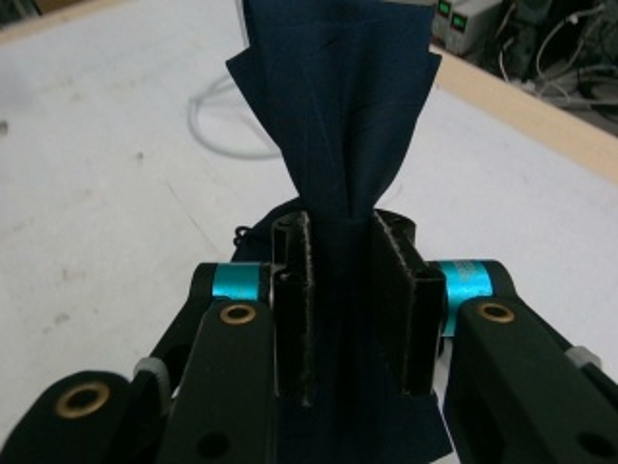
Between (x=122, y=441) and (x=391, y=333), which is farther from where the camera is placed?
(x=391, y=333)

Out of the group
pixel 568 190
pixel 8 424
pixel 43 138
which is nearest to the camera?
pixel 8 424

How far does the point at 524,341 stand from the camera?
6.1cm

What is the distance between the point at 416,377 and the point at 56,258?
0.907 ft

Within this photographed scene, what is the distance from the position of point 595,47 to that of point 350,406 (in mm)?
1695

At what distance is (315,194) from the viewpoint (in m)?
0.099

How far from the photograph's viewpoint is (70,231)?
29.4 centimetres

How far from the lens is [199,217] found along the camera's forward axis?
29.5cm

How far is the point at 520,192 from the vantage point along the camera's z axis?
29.0 centimetres

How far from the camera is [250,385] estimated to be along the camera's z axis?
0.052 metres

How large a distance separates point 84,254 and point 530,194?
0.306 meters

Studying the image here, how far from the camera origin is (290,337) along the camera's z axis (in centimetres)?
7.9

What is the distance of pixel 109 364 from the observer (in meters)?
0.231

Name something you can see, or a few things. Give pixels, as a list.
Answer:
- bow tie (337, 87)

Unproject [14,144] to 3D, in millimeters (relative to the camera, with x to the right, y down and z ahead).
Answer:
(-261, -78, 362)

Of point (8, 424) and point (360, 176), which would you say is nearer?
point (360, 176)

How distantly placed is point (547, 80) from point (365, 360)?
1.629 m

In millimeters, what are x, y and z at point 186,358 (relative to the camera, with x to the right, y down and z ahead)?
(-21, 21, 70)
